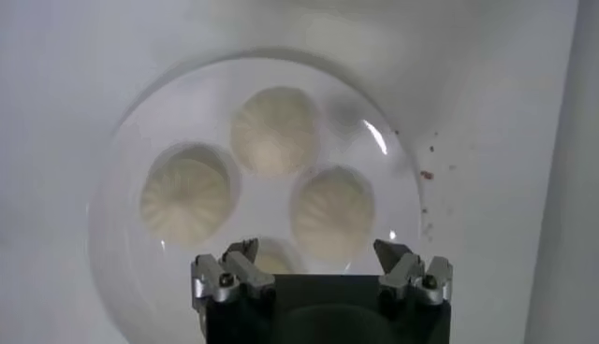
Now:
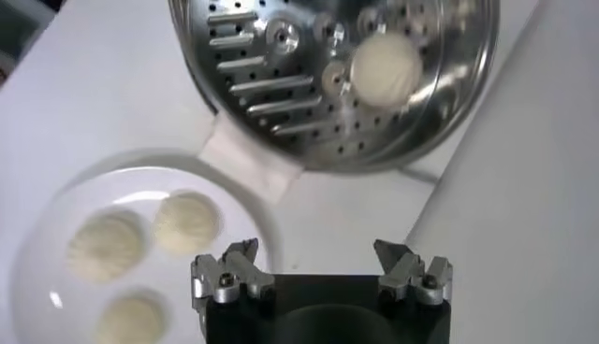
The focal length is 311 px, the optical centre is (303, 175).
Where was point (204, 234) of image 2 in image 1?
[302, 140]
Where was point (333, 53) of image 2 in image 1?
out of view
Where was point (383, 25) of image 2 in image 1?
out of view
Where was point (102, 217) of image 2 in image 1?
[168, 161]
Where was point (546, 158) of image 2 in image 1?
out of view
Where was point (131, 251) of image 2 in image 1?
[221, 192]
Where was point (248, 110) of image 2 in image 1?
out of view
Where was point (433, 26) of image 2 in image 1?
out of view
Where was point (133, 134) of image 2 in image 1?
[163, 47]
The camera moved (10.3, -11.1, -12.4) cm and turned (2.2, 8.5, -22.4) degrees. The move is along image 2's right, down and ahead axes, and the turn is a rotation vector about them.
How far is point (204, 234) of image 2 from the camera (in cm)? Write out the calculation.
Same point in image 1: (302, 140)
Lens distortion: small
With the camera's turn undone = (302, 140) rotated by (-2.2, -8.5, 22.4) degrees = (268, 145)
Disparity in y = 145 - 234 = -89 px
Pixels from centre = 145 - 175 = -30 px
Depth = (focal length * move down - pixels from centre * move ahead) / disparity = (311 * (-11.1) - (-30) * (-12.4)) / (-89) = (-3452.1 - 372) / (-89) = -3824.1 / (-89) = 43.0 cm
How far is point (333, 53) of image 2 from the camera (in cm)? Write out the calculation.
Same point in image 1: out of view, so can't triangulate
Depth by eye: about 32.4 cm
